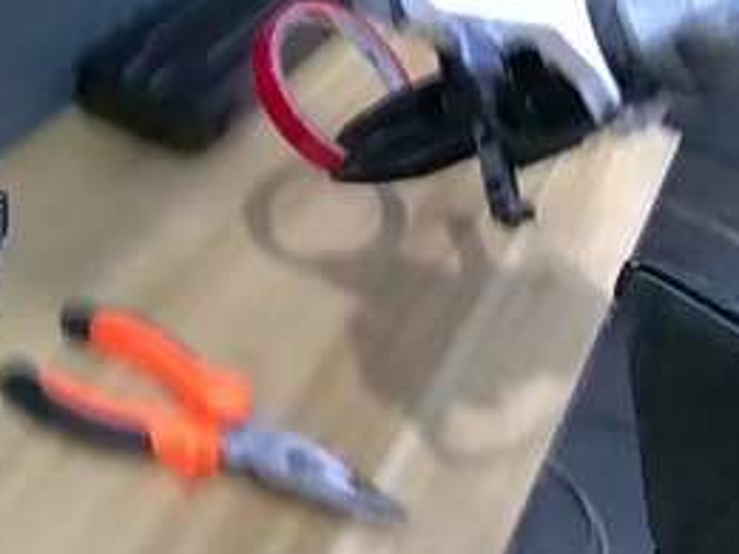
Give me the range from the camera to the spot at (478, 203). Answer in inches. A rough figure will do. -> 22 in.
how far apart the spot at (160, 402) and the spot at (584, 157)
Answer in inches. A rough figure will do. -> 11 in.
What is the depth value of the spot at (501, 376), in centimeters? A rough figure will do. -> 46 cm.
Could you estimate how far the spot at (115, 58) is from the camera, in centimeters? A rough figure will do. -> 56 cm.
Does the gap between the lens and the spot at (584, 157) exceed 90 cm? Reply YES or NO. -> NO.
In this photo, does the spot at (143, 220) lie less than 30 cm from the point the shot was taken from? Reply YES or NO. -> NO.
